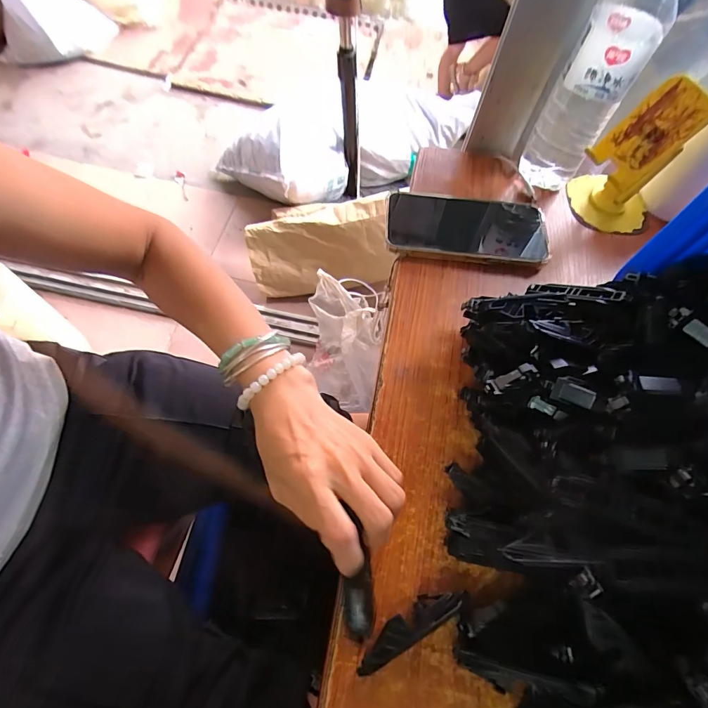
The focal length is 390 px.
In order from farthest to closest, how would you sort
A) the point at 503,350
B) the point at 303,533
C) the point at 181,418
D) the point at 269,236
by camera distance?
the point at 269,236 → the point at 303,533 → the point at 181,418 → the point at 503,350

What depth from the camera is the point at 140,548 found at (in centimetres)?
43.8

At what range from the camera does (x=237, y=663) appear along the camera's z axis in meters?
0.381

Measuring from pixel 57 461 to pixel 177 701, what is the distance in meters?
0.231

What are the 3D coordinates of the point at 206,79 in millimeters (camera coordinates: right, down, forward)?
(-535, -996, 1443)

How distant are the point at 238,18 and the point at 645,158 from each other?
76.88 inches

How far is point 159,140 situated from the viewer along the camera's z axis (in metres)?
1.349

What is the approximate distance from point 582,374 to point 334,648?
0.248 metres

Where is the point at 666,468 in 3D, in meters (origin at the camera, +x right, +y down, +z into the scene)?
(0.183, 0.066, 0.228)

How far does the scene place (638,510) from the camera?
22.4 centimetres

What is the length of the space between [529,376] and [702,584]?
14.0 centimetres

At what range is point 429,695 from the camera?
0.805 ft

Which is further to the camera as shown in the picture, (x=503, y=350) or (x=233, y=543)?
(x=233, y=543)

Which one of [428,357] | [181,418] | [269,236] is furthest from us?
[269,236]

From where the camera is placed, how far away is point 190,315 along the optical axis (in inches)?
13.33

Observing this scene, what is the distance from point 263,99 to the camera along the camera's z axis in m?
1.454

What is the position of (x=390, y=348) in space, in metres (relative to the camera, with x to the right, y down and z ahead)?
(0.034, -0.005, 0.355)

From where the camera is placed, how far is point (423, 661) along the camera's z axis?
25.2cm

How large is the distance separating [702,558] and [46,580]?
0.470 meters

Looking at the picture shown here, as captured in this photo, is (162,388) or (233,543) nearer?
(162,388)

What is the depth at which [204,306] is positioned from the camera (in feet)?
1.079

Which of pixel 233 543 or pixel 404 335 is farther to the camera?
pixel 233 543

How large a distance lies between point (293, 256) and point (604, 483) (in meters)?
0.866
